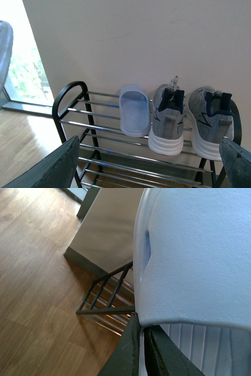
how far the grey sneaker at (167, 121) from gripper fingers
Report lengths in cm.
27.6
